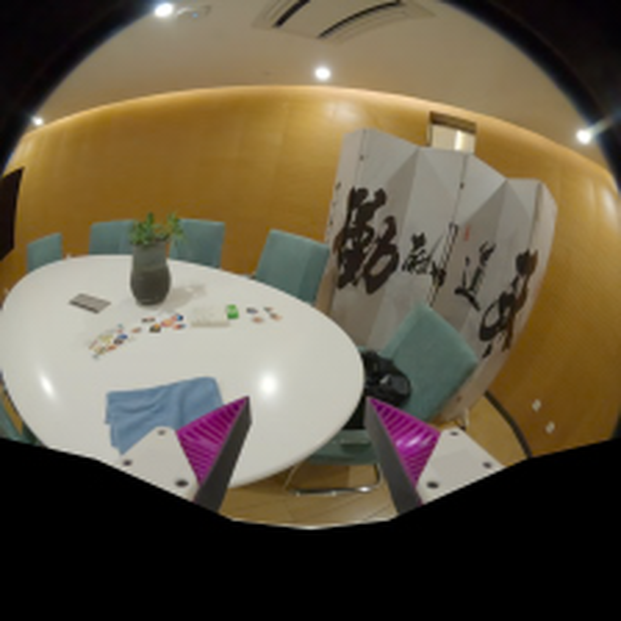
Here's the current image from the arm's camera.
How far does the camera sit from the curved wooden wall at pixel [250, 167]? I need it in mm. 2489 millimeters
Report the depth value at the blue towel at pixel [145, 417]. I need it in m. 0.447 meters
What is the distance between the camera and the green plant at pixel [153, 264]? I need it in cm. 84.5 centimeters
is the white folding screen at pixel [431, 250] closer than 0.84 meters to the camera No
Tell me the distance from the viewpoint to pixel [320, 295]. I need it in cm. 200.5 centimeters
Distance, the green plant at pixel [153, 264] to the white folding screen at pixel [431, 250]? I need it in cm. 159.5 centimeters
